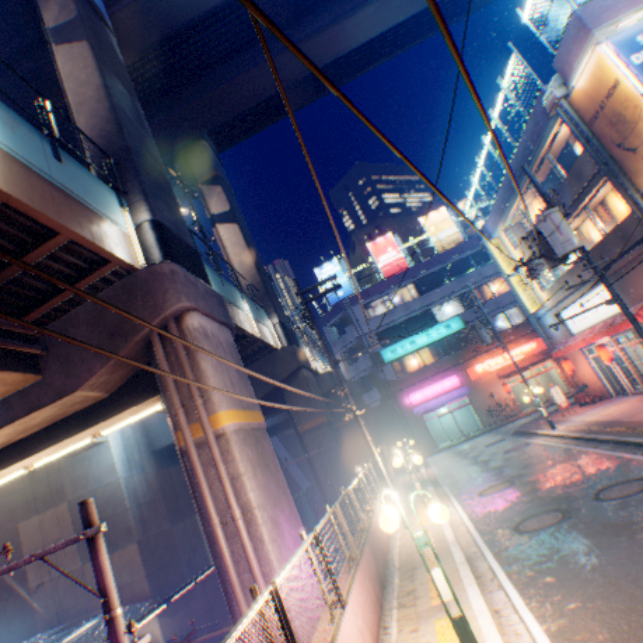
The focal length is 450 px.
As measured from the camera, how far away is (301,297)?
18.1 m

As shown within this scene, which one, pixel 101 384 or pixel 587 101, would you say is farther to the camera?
pixel 587 101

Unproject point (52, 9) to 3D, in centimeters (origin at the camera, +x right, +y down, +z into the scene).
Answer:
(-945, -1095, 1464)

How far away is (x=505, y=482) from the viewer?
17579 millimetres

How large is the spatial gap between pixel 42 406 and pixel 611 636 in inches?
471

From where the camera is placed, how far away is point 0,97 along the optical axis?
20116mm

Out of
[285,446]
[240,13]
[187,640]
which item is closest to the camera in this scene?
[187,640]

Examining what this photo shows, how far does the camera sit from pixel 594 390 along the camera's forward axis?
27.7 metres

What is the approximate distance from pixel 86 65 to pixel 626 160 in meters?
18.2

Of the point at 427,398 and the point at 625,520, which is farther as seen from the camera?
the point at 427,398

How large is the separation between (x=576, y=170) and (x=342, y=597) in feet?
61.6

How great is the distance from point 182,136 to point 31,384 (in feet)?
69.8

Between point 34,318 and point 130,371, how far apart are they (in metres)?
2.79

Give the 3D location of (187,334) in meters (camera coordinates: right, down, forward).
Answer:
(-3.49, 0.32, 11.22)

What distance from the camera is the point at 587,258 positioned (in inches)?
657

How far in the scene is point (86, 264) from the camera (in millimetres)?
10588

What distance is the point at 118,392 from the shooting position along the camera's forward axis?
12194 mm

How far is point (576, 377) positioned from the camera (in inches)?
1155

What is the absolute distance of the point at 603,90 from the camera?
50.6 feet

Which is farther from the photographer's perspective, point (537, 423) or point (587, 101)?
point (537, 423)

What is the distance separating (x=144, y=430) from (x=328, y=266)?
2713cm

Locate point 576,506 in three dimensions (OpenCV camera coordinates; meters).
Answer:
(6.21, 4.55, 11.82)

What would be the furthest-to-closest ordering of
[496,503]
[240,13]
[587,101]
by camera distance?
[240,13], [587,101], [496,503]
